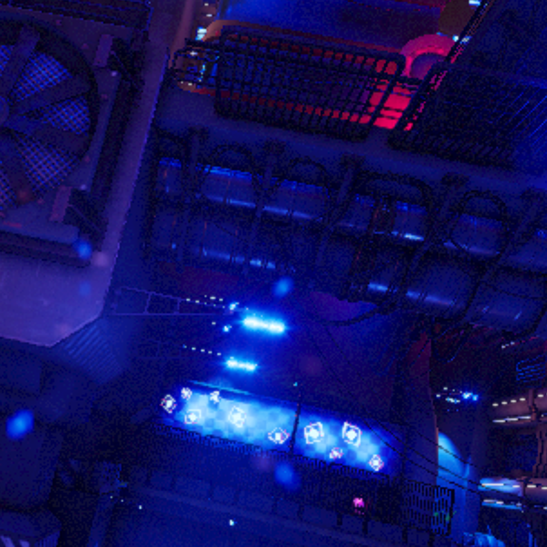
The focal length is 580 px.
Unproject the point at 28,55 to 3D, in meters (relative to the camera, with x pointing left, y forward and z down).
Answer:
(4.35, 10.11, -3.80)

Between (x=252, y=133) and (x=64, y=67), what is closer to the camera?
(x=64, y=67)

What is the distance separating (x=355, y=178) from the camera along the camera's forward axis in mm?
12805

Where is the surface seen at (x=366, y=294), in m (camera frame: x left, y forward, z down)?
(-2.00, 13.84, 0.56)

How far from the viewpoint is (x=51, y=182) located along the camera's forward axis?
9771 millimetres

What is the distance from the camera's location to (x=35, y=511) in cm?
1172

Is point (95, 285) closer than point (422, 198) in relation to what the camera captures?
Yes

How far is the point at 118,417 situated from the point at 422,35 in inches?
1229

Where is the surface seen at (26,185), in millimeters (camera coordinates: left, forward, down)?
(4202, 9465, -1477)

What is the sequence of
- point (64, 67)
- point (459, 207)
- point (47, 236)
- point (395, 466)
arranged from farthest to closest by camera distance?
1. point (395, 466)
2. point (459, 207)
3. point (64, 67)
4. point (47, 236)

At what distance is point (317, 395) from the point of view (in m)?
30.6

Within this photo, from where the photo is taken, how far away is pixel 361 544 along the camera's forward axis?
2175 cm

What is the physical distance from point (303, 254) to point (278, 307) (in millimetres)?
18643

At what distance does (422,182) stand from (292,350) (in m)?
19.7

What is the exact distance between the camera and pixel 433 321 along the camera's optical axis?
24066 mm

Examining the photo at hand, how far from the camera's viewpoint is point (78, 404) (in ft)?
41.2

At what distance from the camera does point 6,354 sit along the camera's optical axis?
11.2 metres

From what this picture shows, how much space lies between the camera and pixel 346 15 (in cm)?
3901

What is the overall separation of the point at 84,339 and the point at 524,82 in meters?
8.27

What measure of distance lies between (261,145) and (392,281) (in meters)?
4.25

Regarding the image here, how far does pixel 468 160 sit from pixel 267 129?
3813mm

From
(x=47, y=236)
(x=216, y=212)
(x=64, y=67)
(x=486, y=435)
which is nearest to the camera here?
(x=47, y=236)
